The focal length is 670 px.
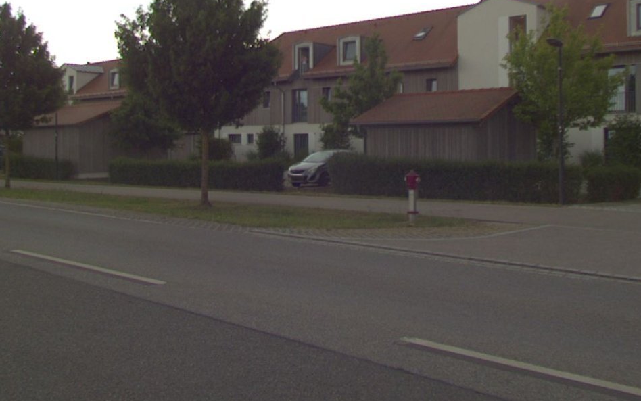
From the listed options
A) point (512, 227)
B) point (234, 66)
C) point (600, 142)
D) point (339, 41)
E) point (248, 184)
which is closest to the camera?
point (512, 227)

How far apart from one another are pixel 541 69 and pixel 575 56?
107cm

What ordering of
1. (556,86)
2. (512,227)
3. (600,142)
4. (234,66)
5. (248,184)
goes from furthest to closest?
(600,142) > (248,184) > (556,86) > (234,66) > (512,227)

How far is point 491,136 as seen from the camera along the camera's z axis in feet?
73.3

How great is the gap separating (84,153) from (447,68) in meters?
20.1

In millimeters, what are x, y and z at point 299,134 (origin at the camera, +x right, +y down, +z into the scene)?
(-1400, -4284, 44565)

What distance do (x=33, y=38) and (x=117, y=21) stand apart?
1000 cm

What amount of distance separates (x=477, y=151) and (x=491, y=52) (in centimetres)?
1600

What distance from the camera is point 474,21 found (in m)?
36.2

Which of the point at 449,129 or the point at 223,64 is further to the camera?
the point at 449,129

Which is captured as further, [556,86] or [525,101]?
[525,101]

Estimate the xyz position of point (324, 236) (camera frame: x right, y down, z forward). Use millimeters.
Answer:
(50, 557, 11238)

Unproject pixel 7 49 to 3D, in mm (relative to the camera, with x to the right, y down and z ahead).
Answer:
(-12274, -5730, 25298)

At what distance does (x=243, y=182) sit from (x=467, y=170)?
370 inches

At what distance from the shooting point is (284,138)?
1790 inches

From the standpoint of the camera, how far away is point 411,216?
15.0 m

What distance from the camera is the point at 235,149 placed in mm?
48538

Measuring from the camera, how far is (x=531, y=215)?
15.8m

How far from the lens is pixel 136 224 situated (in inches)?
490

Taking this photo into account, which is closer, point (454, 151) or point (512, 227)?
point (512, 227)

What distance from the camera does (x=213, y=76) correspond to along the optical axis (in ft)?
54.7

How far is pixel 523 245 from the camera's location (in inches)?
413

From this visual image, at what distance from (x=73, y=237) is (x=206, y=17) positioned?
8.17 meters
